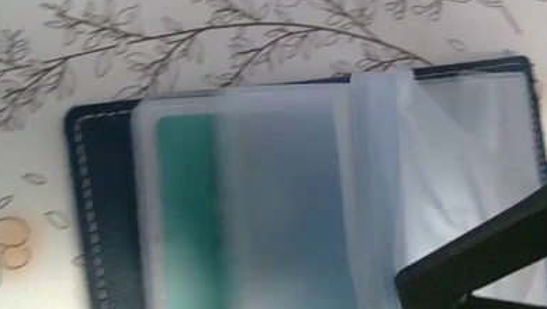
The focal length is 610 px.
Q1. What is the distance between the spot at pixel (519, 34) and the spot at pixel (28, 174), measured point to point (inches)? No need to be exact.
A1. 7 inches

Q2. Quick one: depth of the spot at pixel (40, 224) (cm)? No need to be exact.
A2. 16 centimetres

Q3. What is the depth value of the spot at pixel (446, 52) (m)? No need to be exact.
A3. 0.20 metres

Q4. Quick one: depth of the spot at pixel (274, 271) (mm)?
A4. 169 millimetres

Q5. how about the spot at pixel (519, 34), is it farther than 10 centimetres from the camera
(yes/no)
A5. yes

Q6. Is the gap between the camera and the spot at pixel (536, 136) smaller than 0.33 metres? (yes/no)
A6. yes

